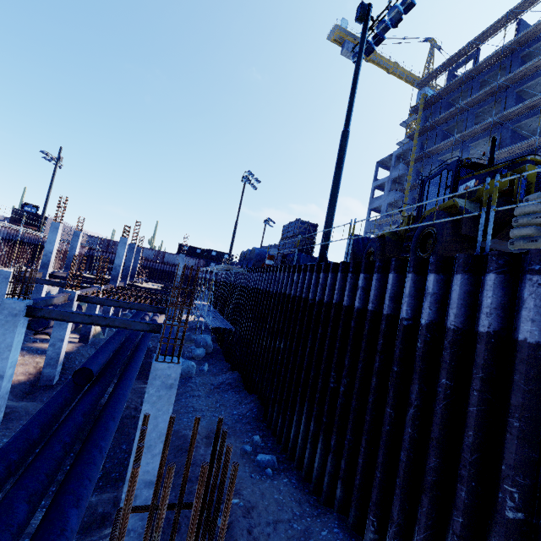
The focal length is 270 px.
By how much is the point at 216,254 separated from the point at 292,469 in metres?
54.8

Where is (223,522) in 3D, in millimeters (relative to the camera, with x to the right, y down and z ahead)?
(-219, 1177, 1262)

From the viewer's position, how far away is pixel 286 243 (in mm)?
14945

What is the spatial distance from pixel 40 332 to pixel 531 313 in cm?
2245

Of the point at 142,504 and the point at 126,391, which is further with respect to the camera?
the point at 126,391

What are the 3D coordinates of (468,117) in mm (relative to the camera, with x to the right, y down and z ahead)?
(23496, -18085, 32062)

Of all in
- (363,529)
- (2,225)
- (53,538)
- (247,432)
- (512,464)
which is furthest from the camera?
(2,225)

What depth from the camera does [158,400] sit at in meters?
5.73

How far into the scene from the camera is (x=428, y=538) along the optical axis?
4148 mm

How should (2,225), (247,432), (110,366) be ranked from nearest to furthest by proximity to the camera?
(247,432) → (110,366) → (2,225)

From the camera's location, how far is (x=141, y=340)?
17688 mm

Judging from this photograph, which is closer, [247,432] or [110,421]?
[110,421]

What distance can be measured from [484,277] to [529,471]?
8.21ft

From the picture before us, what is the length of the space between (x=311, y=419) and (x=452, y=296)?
5440mm

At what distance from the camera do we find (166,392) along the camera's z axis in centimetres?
578

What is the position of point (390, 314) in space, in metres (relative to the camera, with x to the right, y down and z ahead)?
(2.58, 0.93, 5.80)

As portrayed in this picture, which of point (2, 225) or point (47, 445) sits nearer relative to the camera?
point (47, 445)

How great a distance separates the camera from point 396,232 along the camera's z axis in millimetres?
11391

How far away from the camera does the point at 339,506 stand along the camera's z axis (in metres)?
5.97

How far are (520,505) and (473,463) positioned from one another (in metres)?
0.56

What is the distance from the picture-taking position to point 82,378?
10.5m

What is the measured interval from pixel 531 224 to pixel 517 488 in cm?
402

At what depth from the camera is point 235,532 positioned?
546cm
